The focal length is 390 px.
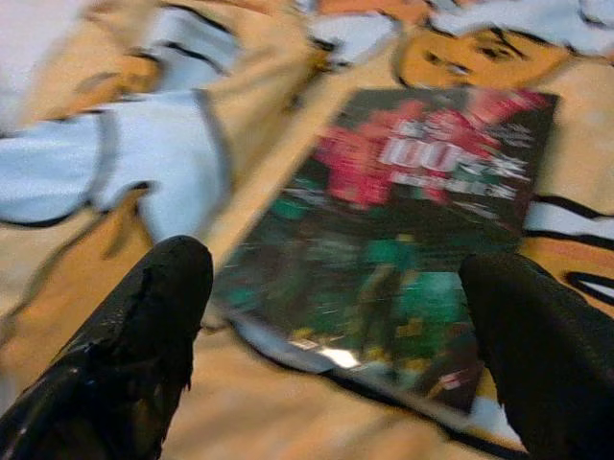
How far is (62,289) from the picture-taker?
23.1cm

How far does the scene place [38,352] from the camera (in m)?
0.22

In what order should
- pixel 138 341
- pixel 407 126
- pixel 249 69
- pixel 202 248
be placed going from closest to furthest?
1. pixel 138 341
2. pixel 202 248
3. pixel 407 126
4. pixel 249 69

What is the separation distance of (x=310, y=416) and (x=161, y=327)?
12.4cm

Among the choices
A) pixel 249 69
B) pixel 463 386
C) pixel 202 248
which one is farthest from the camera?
pixel 249 69

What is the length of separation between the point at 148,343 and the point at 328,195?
19.1cm

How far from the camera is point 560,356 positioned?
65 millimetres

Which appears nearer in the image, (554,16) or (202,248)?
(202,248)

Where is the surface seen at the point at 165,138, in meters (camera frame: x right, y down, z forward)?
(-0.096, -0.061, 0.268)

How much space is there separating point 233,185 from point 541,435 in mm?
227

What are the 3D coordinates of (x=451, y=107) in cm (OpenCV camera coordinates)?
(10.4, -8.5, 27.5)

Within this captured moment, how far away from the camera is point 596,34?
32.7 cm

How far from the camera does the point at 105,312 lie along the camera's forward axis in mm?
68

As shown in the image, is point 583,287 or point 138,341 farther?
point 583,287

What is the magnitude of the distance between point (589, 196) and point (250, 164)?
20.7 centimetres

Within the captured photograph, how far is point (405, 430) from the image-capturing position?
0.16 meters

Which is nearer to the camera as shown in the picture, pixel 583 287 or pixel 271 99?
pixel 583 287

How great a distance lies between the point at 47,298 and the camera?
0.23 metres

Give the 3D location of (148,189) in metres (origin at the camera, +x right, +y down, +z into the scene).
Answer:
(-0.100, -0.024, 0.247)

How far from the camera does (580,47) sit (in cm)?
31.8

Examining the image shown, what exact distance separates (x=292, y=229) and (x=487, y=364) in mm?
158

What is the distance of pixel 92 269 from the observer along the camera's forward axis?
231 mm

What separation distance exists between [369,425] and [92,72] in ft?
1.32
